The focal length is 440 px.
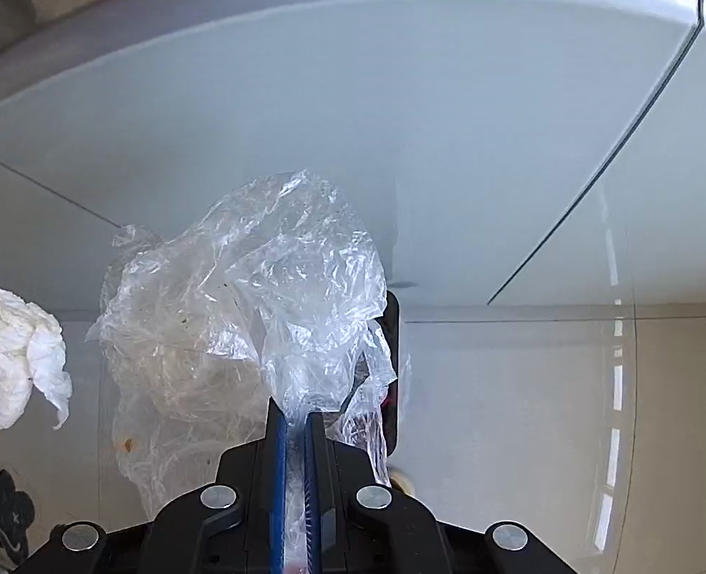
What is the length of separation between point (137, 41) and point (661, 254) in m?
0.532

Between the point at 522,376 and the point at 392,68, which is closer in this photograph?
the point at 392,68

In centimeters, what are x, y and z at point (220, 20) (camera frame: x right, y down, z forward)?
(-4.2, -9.3, 12.7)

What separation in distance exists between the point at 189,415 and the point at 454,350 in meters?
0.745

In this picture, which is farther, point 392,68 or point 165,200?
point 165,200

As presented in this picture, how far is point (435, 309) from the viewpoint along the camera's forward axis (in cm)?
81.6

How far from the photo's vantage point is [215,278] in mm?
115

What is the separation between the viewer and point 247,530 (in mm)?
65

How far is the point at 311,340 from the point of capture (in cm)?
11.0

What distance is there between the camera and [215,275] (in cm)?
11.5

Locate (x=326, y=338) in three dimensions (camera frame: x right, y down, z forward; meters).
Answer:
(-0.006, 0.013, 0.110)

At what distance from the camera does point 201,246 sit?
0.116 m

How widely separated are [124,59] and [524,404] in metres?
0.826

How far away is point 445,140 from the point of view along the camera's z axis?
0.225 metres

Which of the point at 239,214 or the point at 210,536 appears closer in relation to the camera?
the point at 210,536

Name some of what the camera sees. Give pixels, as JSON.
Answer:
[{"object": "crumpled clear plastic bag", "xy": [247, 307]}, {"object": "tiled floor", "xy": [684, 443]}]

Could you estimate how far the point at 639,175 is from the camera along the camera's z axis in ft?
0.805

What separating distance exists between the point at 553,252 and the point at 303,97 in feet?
1.128
